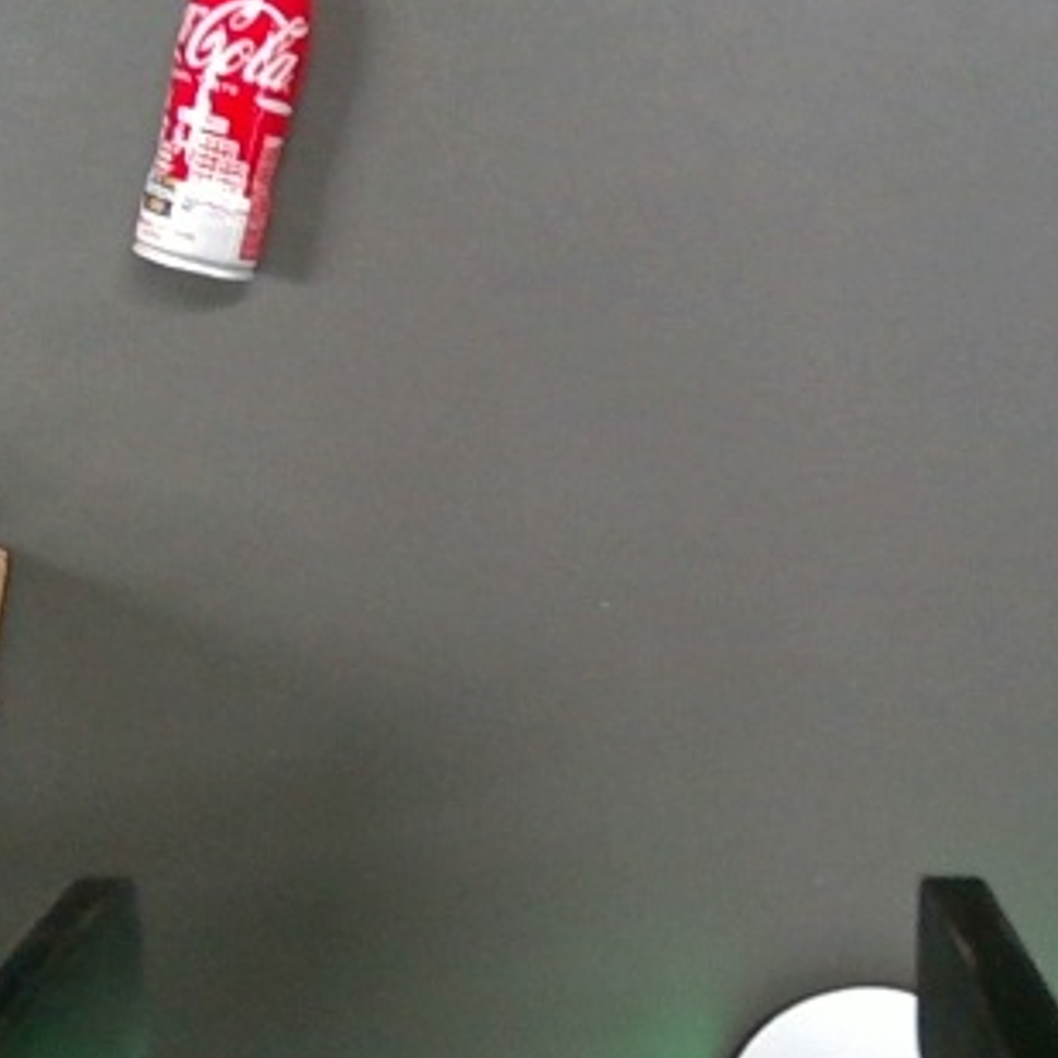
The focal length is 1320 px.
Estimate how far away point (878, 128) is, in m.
0.597
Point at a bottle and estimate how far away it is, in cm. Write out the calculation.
Pixel: (244, 35)
Endpoints: (178, 36), (302, 64)
Span in the image = √((302 - 178)² + (64 - 36)²) = 127 px
Real span ≈ 5.2 cm
Distance from the camera = focal length × real span / span in the image = 1320 × 5.2 / 127 = 54.0 cm
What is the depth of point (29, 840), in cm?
65.4
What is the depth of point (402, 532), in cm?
63.0
